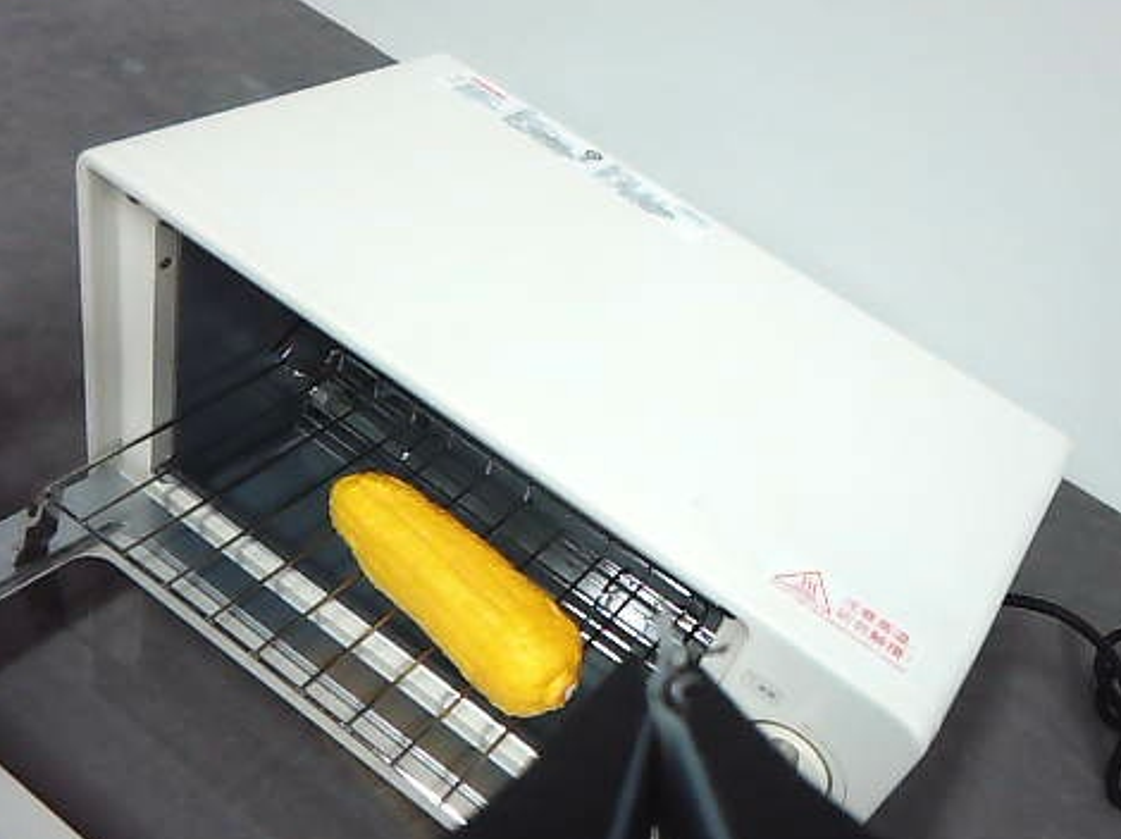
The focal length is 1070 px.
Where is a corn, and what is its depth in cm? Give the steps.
Location: (490, 618)
Endpoints: (418, 623), (492, 549)
Size in pixels = √((492 − 418)² + (623 − 549)²) = 105 px
True size ≈ 4.1 cm
Depth = focal length × true size ÷ size in pixels = 1070 × 4.1 ÷ 105 = 41.8 cm
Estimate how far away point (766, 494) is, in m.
0.38
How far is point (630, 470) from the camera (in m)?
0.36
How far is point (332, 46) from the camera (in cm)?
95.9
